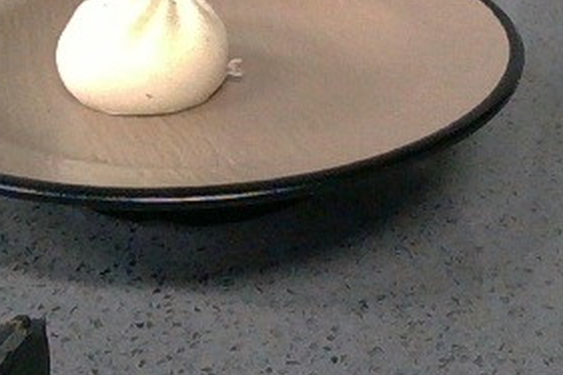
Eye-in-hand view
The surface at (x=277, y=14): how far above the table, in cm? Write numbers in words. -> Three centimetres.
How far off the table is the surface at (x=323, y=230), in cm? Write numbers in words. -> Zero centimetres.
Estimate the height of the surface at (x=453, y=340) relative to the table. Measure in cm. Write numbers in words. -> Zero centimetres.
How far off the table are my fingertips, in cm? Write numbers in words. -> Eight centimetres.
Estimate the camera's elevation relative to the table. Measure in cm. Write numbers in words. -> Fifteen centimetres.
